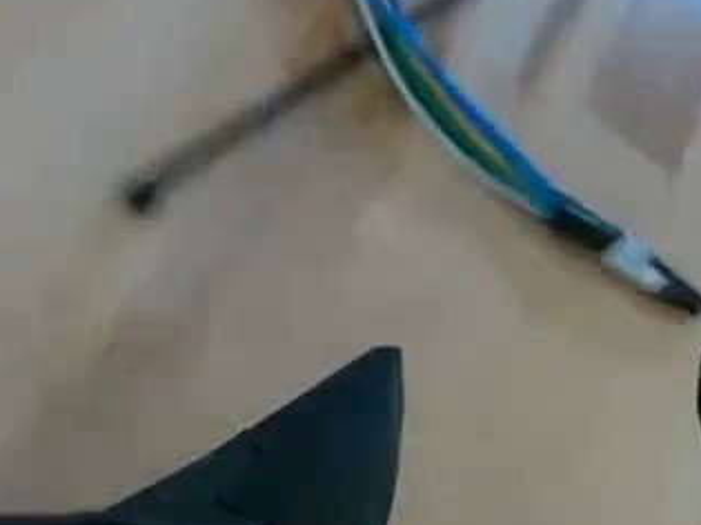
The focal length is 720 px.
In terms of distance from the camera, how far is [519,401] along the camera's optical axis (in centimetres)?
22.4

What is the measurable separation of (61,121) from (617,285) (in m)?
0.186

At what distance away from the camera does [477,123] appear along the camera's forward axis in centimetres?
22.4

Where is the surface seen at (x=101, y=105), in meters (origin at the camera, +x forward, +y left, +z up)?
(0.204, 0.065, 0.042)

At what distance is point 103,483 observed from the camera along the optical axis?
0.176m

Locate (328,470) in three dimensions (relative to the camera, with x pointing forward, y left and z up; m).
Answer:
(0.068, 0.002, -0.019)

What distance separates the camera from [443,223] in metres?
0.234

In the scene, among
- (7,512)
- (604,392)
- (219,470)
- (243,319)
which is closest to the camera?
(219,470)

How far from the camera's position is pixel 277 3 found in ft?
0.774

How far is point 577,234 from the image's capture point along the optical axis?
23.6 centimetres

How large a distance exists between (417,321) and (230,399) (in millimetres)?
60

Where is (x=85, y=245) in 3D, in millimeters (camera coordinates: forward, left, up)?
(191, 65, 4)

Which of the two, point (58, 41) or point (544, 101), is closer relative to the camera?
point (58, 41)

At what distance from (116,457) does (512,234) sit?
13.9 cm

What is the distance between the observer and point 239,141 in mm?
216

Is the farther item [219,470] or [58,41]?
[58,41]

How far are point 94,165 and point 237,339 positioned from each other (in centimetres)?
5.8

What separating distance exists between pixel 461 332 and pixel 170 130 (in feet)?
0.340

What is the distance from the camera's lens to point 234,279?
0.665 ft

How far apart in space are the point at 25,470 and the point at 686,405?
145mm

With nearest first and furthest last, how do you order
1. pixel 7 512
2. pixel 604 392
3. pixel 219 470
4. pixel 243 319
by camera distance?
pixel 219 470, pixel 7 512, pixel 243 319, pixel 604 392

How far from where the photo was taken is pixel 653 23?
0.956 ft

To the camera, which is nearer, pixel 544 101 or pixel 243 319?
pixel 243 319
